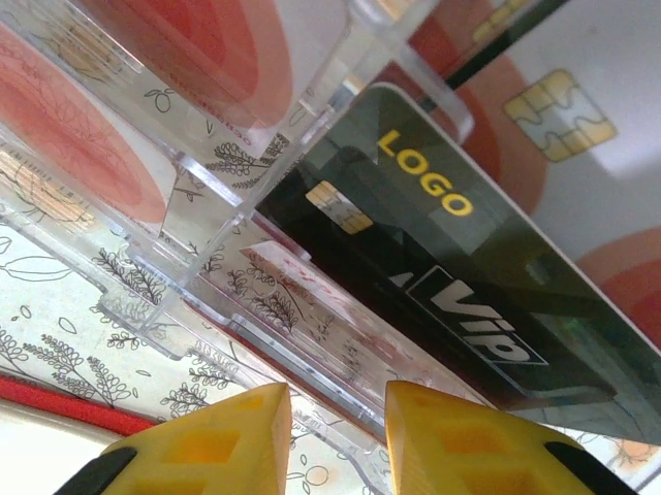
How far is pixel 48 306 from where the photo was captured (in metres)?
0.13

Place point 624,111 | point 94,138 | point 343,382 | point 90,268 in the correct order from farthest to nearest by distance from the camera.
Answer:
point 343,382 > point 90,268 > point 94,138 > point 624,111

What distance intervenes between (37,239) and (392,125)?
12.8 centimetres

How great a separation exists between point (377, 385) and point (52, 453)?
0.388 feet

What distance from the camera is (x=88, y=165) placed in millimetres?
79

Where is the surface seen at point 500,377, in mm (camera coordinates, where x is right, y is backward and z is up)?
(37, -90, -29)

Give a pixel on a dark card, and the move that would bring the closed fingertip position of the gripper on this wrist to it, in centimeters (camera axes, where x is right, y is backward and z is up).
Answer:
(444,278), offset (1.8, 2.4, 3.0)

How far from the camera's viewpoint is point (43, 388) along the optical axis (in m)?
0.14

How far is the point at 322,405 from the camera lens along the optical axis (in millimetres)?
153

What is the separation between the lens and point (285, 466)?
0.09 meters

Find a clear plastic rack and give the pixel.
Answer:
[207,258]

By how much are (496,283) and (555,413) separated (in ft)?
0.16

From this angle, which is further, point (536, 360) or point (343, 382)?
point (343, 382)

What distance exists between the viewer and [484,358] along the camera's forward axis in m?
0.09

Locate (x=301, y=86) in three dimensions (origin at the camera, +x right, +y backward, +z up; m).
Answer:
(-0.005, -0.056, 0.022)

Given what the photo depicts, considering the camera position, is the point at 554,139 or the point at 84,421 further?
the point at 84,421

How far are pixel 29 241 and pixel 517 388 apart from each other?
0.482 ft

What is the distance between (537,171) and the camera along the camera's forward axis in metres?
0.06

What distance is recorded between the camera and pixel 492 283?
6.4 cm
